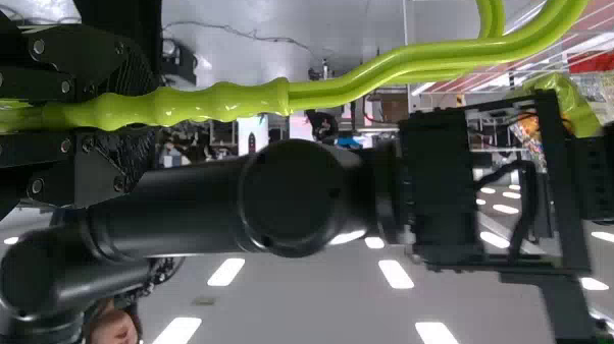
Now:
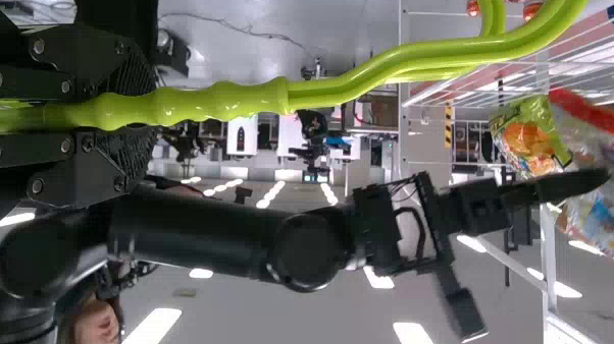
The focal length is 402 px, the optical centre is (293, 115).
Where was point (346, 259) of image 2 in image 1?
moved
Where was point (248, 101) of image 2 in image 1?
moved
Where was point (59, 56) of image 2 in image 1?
on the gripper
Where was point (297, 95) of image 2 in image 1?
moved
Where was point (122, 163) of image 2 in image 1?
on the gripper
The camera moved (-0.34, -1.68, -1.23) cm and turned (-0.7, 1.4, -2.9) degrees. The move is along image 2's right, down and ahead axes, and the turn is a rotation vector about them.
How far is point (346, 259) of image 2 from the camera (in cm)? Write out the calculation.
In image 1: it moved, so can't triangulate
Depth: about 41.7 cm
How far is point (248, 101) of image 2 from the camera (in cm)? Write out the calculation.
In image 1: it moved, so can't triangulate
Depth: about 16.3 cm
